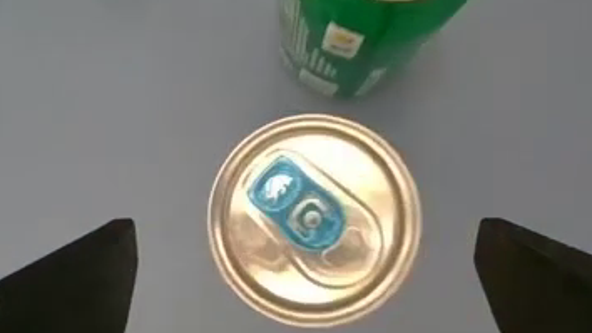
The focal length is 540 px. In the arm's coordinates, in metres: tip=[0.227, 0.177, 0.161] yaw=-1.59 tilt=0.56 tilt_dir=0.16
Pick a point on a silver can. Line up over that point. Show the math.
Silver can: at (313, 204)
Spot straight below the gripper: (311, 246)
Offset right in the picture ≈ 0.001 m
Offset up in the picture ≈ 0.011 m
Picture right, in the arm's axes = (cos(yaw), sin(yaw)) = (cos(-1.59), sin(-1.59)) = (-0.019, -1.000)
Picture up, in the arm's axes = (-sin(yaw), cos(yaw)) = (1.000, -0.019)
Move = offset right * picture right + offset up * picture up = 0.001 * (-0.019, -1.000) + 0.011 * (1.000, -0.019) = (0.011, -0.001) m
New position = tip + move = (0.227, 0.177) + (0.011, -0.001) = (0.238, 0.176) m
Distance to move = sqrt(0.011^2 + (-0.001)^2) = 0.011 m
Lined up already (within 0.02 m)? 0.011 < 0.02, so yes
